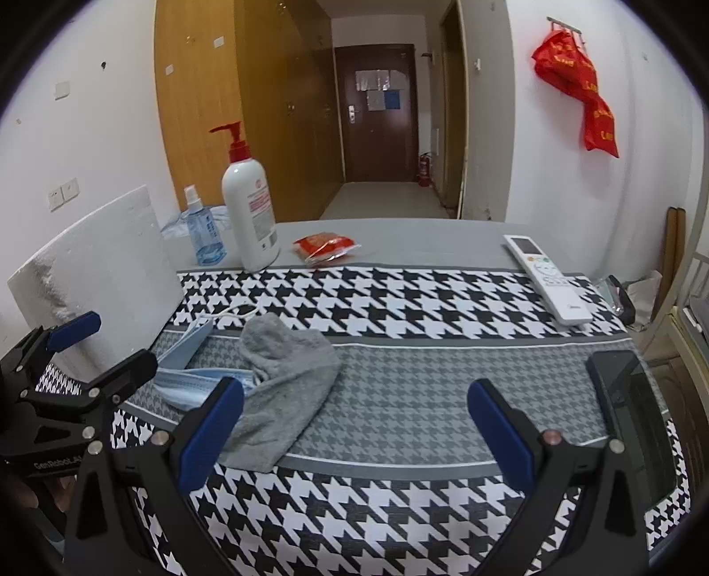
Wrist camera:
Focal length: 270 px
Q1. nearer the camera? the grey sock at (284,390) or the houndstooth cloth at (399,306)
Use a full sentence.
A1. Weighing the grey sock at (284,390) against the houndstooth cloth at (399,306) for camera distance, the nearer is the grey sock.

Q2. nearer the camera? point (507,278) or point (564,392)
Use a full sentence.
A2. Weighing point (507,278) against point (564,392) for camera distance, the nearer is point (564,392).

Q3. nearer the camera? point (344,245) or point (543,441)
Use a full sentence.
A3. Weighing point (344,245) against point (543,441) for camera distance, the nearer is point (543,441).

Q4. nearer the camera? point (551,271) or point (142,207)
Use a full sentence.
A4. Weighing point (551,271) against point (142,207) for camera distance, the nearer is point (142,207).

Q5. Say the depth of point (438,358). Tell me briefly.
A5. The distance between the lens and point (438,358) is 21.5 cm.

